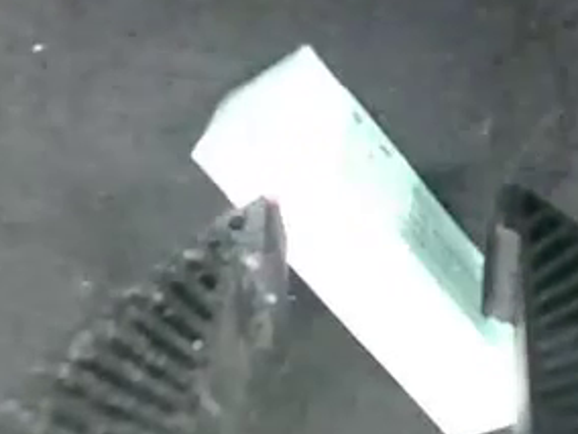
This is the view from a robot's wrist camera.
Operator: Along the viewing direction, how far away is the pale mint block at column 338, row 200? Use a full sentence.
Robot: The range from the camera to the pale mint block at column 338, row 200 is 0.117 m.
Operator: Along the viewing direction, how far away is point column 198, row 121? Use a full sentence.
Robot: The range from the camera to point column 198, row 121 is 0.132 m.
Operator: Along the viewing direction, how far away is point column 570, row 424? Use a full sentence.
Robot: The range from the camera to point column 570, row 424 is 0.090 m.
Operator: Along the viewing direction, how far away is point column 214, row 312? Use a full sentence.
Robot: The range from the camera to point column 214, row 312 is 0.109 m.
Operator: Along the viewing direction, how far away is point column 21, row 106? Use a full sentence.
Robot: The range from the camera to point column 21, row 106 is 0.133 m.
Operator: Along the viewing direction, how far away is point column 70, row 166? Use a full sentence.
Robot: The range from the camera to point column 70, row 166 is 0.138 m.
